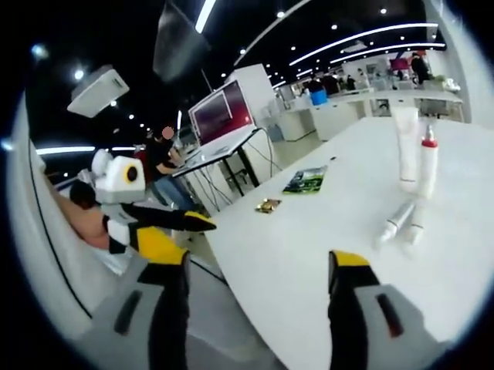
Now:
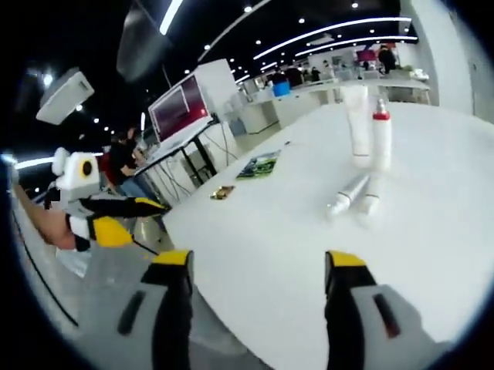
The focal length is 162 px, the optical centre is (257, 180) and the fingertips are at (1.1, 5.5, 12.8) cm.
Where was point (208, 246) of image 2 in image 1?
[251, 259]
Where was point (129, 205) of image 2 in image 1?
[177, 217]
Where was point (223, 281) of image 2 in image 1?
[265, 297]
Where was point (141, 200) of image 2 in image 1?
[191, 213]
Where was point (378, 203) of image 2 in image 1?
[422, 233]
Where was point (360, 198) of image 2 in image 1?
[406, 227]
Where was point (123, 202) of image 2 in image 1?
[171, 213]
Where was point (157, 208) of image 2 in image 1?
[208, 224]
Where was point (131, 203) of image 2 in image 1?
[180, 215]
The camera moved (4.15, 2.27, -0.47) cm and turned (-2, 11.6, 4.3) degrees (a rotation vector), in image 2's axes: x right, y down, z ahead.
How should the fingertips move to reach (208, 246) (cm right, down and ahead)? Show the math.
Match in image 1: (251, 259)
Lens distortion: too large to triangulate
Depth by eye ≈ 29.7 cm
Right of the camera ≈ -10.1 cm
Down from the camera ≈ 13.3 cm
From the fingertips = (right, down, depth) - fingertips = (-10.1, 13.3, 29.7) - (1.1, 5.5, 12.8) = (-11.2, 7.8, 16.9) cm
Is that point where the fingertips would close? no
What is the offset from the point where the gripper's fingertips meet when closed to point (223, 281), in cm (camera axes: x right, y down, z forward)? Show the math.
Match in image 1: (265, 297)
Lens distortion: too large to triangulate
Depth by eye ≈ 21.7 cm
Right of the camera ≈ -5.5 cm
Down from the camera ≈ 16.1 cm
From the fingertips = (right, down, depth) - fingertips = (-5.5, 16.1, 21.7) - (1.1, 5.5, 12.8) = (-6.6, 10.6, 8.9) cm
Is that point where the fingertips would close? no
